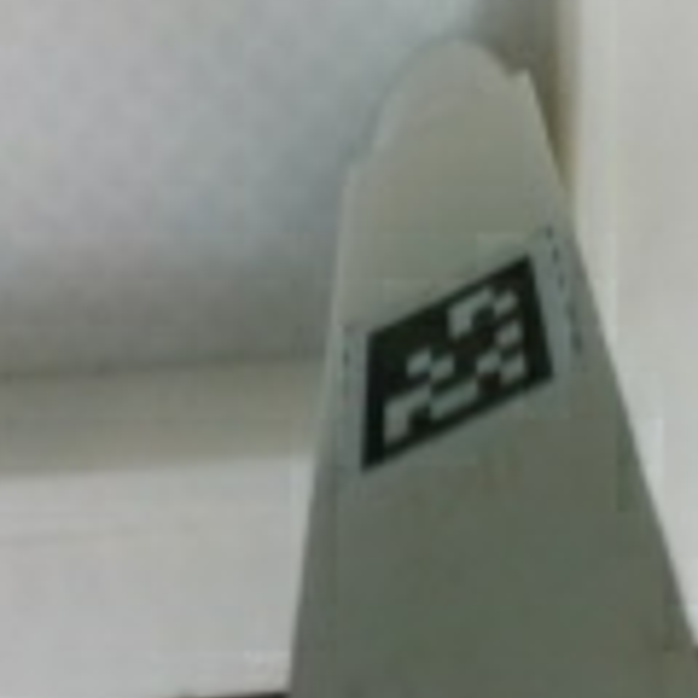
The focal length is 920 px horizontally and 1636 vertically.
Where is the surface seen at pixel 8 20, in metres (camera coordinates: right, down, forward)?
(-0.062, -0.034, 0.176)

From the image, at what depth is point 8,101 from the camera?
0.589 feet

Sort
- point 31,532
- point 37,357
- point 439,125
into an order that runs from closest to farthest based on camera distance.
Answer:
point 439,125 → point 31,532 → point 37,357

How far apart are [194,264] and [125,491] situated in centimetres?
3.1

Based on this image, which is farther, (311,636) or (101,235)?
(101,235)

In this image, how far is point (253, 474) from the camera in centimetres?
16.5

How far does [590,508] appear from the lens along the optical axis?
7.8 cm

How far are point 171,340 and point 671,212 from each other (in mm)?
98

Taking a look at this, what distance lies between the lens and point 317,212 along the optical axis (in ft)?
0.596

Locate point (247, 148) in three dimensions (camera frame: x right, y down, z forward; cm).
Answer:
(-2.0, -2.2, 18.0)

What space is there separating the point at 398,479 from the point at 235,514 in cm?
8.4

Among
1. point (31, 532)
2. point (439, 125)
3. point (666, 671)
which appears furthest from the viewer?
point (31, 532)

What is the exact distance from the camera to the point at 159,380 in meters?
0.186

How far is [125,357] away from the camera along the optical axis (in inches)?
7.45

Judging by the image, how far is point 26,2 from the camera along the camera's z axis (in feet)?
0.576

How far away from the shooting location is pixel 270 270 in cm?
18.5

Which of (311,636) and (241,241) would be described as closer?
(311,636)

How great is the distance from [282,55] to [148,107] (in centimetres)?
2.6

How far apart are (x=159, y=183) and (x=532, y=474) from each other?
11.4 centimetres

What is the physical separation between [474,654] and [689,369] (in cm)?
9.8

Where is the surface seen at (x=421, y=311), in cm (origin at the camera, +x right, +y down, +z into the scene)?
(0.9, -0.3, 11.0)

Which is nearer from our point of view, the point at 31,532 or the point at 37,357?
the point at 31,532

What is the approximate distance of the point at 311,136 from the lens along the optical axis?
17.9 centimetres
